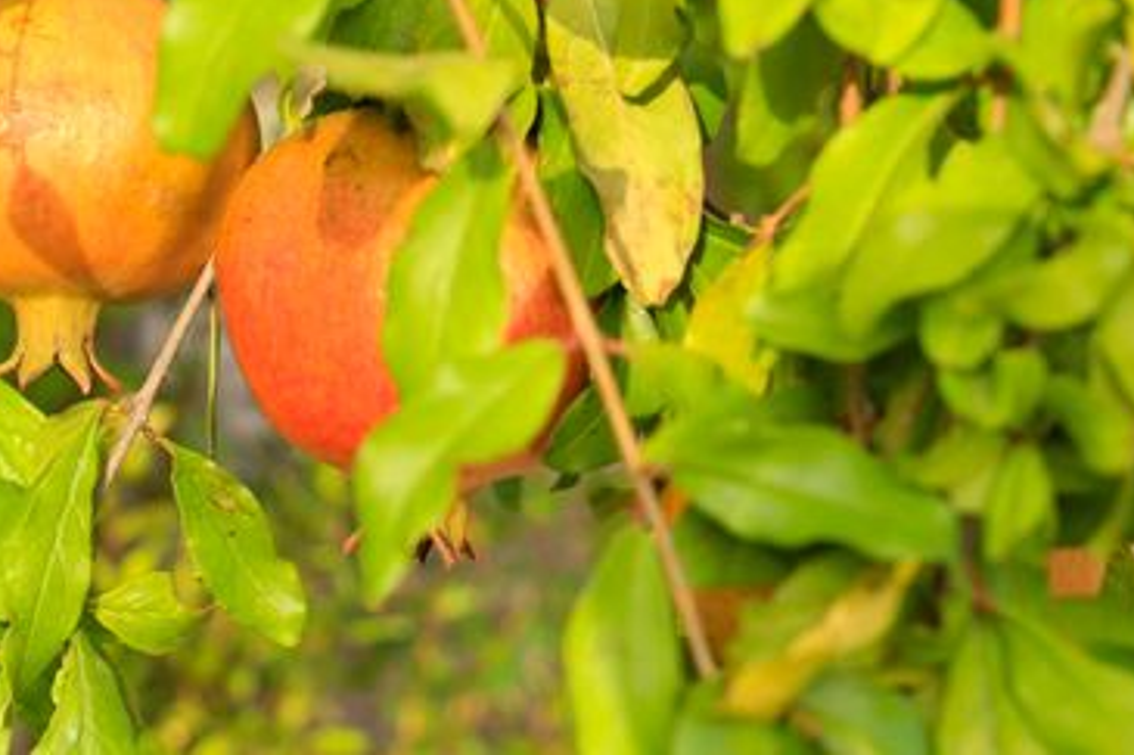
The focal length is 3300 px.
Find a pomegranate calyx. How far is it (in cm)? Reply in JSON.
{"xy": [54, 337], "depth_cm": 72.8}
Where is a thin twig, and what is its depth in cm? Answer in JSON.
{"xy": [529, 191], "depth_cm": 57.6}
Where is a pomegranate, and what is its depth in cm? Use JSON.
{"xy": [48, 156], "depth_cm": 67.4}
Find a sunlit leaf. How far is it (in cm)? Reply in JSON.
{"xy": [246, 10], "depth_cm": 56.6}
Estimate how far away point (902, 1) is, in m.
0.576
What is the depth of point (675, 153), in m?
0.661
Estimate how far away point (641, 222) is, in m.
0.657
